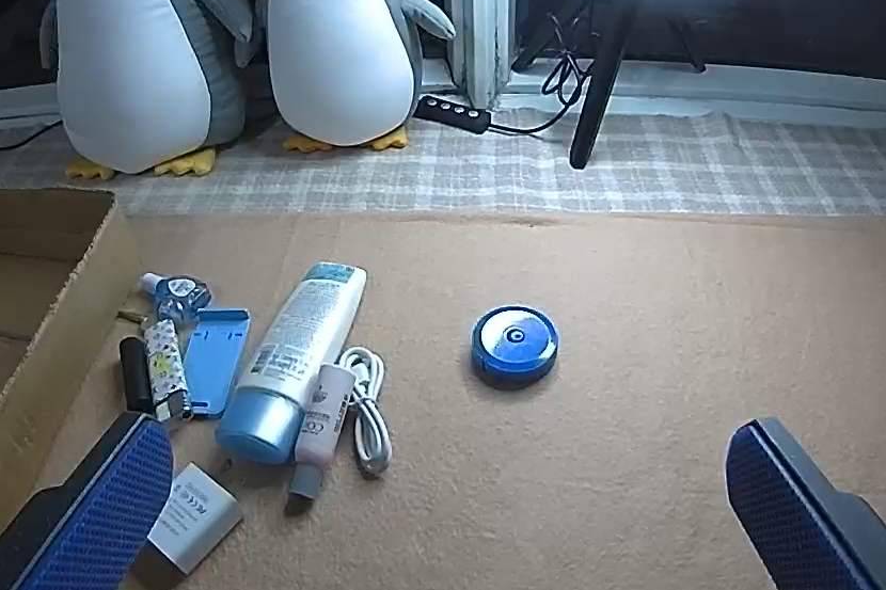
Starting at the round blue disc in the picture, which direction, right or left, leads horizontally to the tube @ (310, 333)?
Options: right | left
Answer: left
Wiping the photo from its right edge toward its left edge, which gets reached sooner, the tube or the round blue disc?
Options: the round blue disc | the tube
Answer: the round blue disc
